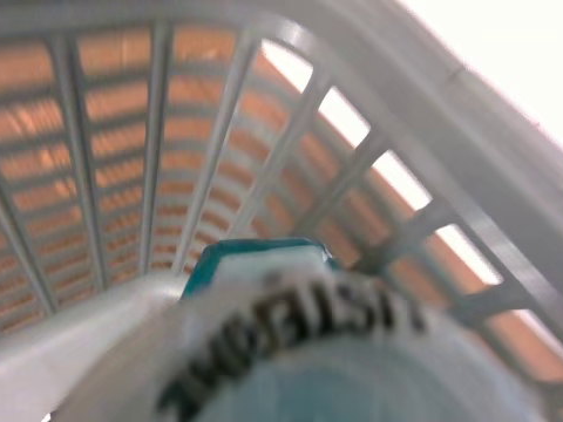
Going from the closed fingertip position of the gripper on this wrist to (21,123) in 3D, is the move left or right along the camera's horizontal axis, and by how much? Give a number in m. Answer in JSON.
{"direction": "left", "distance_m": 0.087}

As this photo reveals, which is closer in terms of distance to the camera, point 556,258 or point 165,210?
point 556,258

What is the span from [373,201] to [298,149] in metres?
0.042

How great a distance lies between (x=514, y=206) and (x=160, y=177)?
16.3cm

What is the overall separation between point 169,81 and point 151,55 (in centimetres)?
1.6

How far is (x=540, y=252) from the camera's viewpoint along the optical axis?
129mm

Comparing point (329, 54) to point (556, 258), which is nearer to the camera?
point (556, 258)

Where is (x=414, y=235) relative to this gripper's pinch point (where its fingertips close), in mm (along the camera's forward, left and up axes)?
(57, -58, 24)

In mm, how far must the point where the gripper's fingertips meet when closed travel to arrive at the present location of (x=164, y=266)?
208

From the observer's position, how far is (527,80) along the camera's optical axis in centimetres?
34.8

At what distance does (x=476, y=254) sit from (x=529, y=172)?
3.2cm

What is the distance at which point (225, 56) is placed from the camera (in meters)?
0.164

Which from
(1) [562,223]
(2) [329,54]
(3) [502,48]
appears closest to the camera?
(1) [562,223]

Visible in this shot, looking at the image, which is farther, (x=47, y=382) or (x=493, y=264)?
(x=47, y=382)

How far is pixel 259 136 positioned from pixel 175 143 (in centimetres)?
4.3

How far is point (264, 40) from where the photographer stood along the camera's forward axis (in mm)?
157

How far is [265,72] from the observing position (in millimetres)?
166

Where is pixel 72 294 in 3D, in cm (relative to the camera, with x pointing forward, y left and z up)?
(24.4, 13.9, -5.6)

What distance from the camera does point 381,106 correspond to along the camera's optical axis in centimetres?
14.4

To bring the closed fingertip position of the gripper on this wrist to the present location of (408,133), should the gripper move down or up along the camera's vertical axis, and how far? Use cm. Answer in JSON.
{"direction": "up", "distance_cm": 6.2}

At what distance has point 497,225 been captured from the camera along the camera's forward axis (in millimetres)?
133

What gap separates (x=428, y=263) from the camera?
0.152 meters

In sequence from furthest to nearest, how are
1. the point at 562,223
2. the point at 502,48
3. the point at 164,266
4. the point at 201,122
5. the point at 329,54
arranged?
1. the point at 502,48
2. the point at 164,266
3. the point at 201,122
4. the point at 329,54
5. the point at 562,223

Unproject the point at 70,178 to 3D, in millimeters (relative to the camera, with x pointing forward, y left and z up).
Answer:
(167, 95, 15)

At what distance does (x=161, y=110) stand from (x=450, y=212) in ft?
0.416

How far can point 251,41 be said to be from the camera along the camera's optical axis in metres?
0.158

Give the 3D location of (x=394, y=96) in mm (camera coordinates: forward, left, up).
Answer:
(142, -41, 42)
